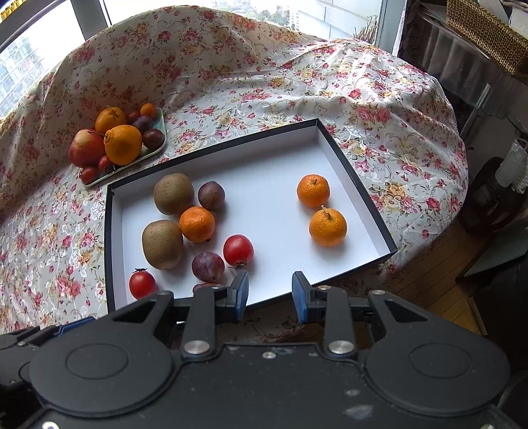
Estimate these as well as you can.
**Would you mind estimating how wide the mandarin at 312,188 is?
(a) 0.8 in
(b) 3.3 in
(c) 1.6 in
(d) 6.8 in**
(c) 1.6 in

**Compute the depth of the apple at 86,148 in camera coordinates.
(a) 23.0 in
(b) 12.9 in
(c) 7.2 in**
(b) 12.9 in

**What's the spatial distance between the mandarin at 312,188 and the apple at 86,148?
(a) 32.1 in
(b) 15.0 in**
(b) 15.0 in

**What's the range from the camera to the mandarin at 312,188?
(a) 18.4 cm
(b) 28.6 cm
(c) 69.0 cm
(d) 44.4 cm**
(b) 28.6 cm

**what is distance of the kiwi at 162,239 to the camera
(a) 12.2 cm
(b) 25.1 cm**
(b) 25.1 cm

